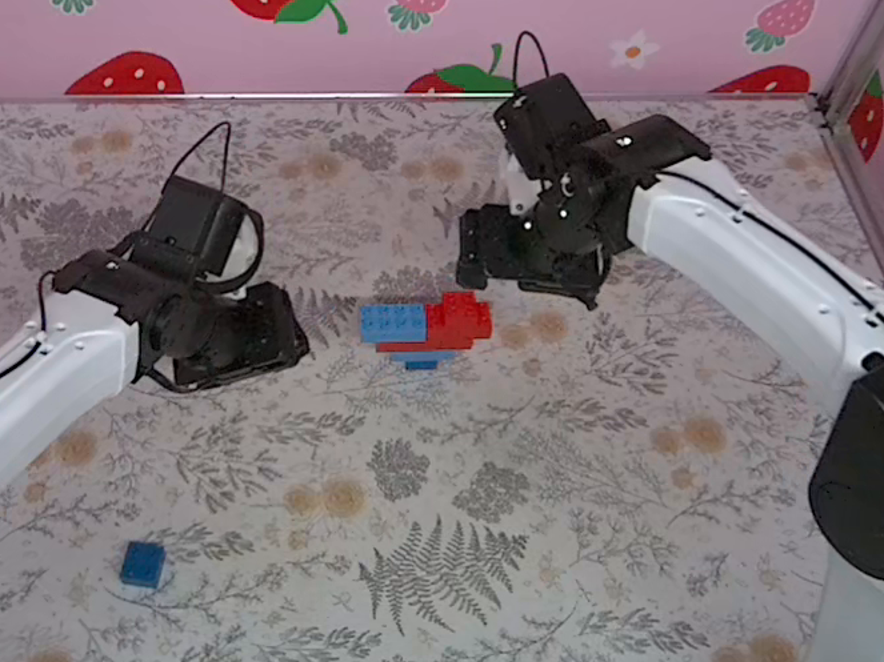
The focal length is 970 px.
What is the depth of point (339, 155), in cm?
118.6
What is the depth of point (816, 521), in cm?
54.7
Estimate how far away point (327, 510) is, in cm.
90.2
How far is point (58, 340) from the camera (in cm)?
56.8
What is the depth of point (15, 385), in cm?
52.9
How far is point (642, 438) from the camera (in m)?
0.950
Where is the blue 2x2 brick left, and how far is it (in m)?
(143, 562), 0.858 m
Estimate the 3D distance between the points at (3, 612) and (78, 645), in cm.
7.5
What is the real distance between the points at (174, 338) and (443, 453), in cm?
39.4
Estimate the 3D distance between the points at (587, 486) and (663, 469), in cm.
7.8
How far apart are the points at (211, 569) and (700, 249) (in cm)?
52.5
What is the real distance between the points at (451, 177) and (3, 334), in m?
0.534
